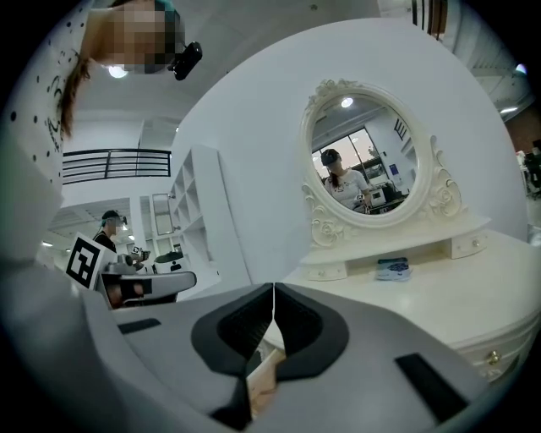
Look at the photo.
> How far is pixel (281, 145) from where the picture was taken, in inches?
27
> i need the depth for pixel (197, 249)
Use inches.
54
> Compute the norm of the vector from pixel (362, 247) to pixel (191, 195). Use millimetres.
1341
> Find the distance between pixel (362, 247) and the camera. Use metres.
0.42
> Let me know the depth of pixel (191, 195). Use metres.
1.09
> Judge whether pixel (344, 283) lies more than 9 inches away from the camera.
yes
